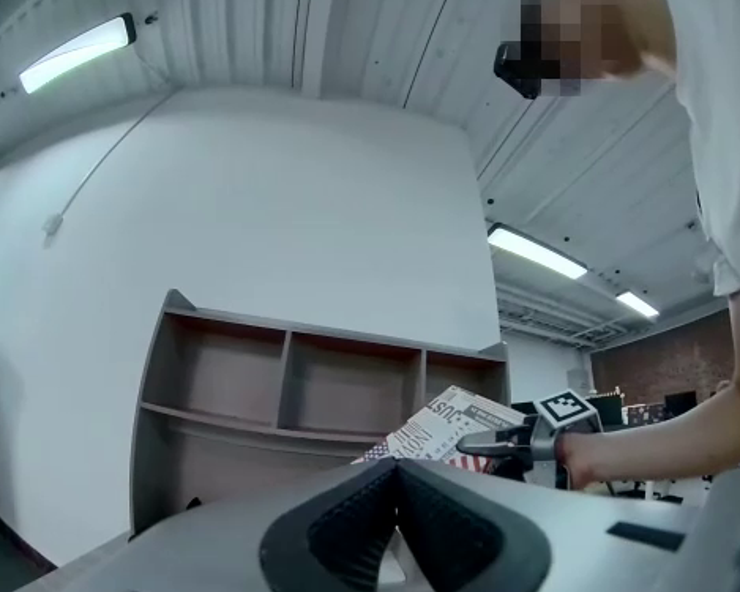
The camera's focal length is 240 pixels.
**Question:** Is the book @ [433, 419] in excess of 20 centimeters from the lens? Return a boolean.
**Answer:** true

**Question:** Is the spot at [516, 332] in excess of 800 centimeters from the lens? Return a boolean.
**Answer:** false

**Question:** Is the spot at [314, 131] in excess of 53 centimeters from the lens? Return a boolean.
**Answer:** true

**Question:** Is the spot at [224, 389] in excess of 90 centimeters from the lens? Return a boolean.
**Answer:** false

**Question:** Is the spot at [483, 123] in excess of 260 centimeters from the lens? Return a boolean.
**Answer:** false

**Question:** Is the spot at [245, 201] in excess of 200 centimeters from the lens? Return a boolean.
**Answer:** false

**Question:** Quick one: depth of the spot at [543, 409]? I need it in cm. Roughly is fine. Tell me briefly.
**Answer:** From the viewpoint of this photo, the spot at [543, 409] is 25 centimeters away.

